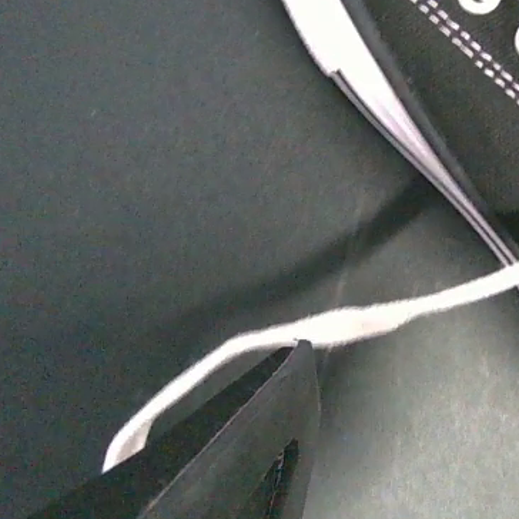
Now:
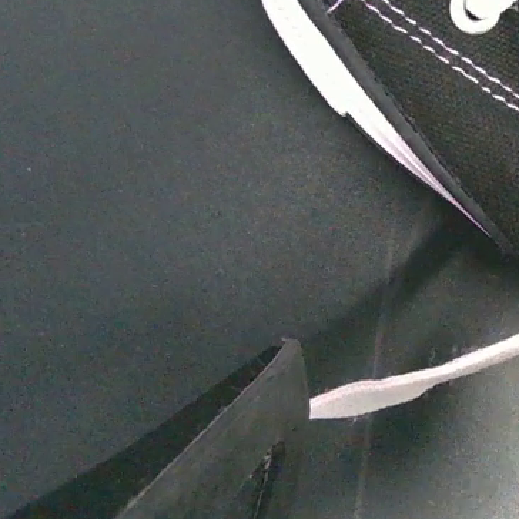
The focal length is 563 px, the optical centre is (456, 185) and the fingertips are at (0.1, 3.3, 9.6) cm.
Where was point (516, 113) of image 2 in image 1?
[502, 89]
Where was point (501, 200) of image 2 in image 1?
[481, 162]
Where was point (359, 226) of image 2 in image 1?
[332, 179]
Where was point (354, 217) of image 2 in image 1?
[328, 170]
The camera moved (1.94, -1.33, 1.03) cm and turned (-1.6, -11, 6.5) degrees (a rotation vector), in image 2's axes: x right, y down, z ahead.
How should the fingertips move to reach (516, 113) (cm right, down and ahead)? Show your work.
Same point in image 1: (502, 89)
Lens distortion: small
With the camera's turn undone = (502, 89) rotated by (1.6, 11, -6.5) degrees = (602, 58)
Disparity in x = 602 - 516 = 86 px
Pixels from centre = 602 - 456 = 146 px
Depth = (focal length * move right - pixels from centre * move ahead) / disparity = (563 * 1.94 - 146 * 1.03) / 86 = (1092.22 - 150.38) / 86 = 941.84 / 86 = 11.0 cm
Right of the camera = (x - centre x) * depth / focal length = (516 - 456) * 11.0 / 563 = 1.2 cm
Down from the camera = (y - centre y) * depth / focal length = (113 - 185) * 11.0 / 563 = -1.4 cm
From the fingertips = (right, down, depth) - fingertips = (1.2, -1.4, 11.0) - (0.1, 3.3, 9.6) = (1.1, -4.7, 1.4) cm
Between the fingers? no
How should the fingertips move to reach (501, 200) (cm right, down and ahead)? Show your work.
Same point in image 1: (481, 162)
Lens distortion: small
With the camera's turn undone = (481, 162) rotated by (1.6, 11, -6.5) degrees = (588, 136)
Disparity in x = 588 - 501 = 87 px
Pixels from centre = 588 - 456 = 132 px
Depth = (focal length * move right - pixels from centre * move ahead) / disparity = (563 * 1.94 - 132 * 1.03) / 87 = (1092.22 - 135.96) / 87 = 956.26 / 87 = 11.0 cm
Right of the camera = (x - centre x) * depth / focal length = (501 - 456) * 11.0 / 563 = 0.9 cm
Down from the camera = (y - centre y) * depth / focal length = (200 - 185) * 11.0 / 563 = 0.3 cm
From the fingertips = (right, down, depth) - fingertips = (0.9, 0.3, 11.0) - (0.1, 3.3, 9.6) = (0.8, -3.0, 1.4) cm
Between the fingers? no
